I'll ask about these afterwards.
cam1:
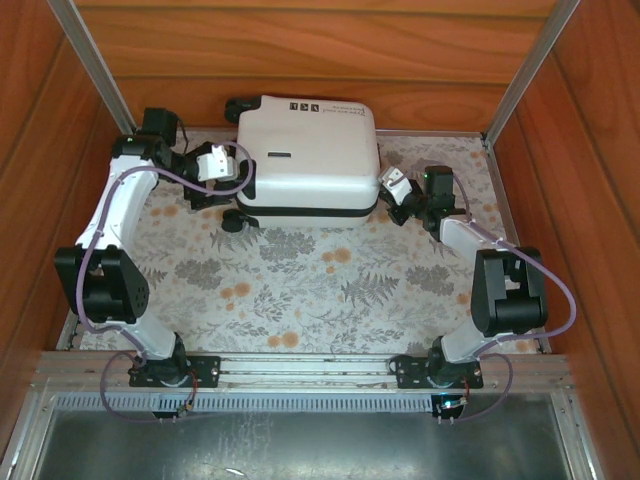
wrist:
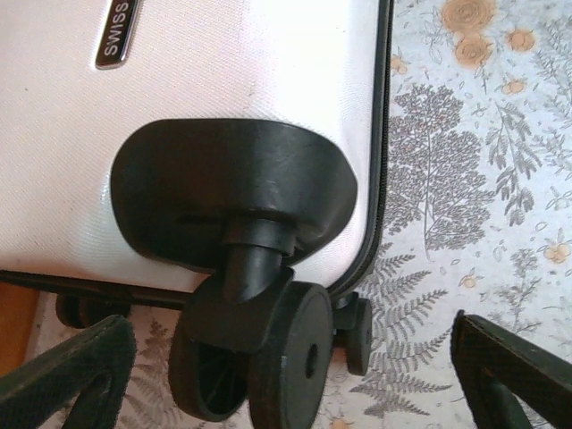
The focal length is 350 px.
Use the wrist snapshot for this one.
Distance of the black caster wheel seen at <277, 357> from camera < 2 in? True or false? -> False.
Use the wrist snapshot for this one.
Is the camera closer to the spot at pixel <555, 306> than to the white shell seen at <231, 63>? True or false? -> False.
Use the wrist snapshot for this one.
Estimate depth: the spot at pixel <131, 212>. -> Approx. 4.8 in.
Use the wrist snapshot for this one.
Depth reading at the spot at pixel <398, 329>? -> Approx. 11.3 in.
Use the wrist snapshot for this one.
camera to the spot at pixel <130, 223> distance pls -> Approx. 4.8 in.
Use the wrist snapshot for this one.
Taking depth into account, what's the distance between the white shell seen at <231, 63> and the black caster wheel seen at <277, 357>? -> Approx. 3.6 in.
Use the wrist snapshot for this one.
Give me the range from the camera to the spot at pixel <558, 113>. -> Approx. 11.1 in.
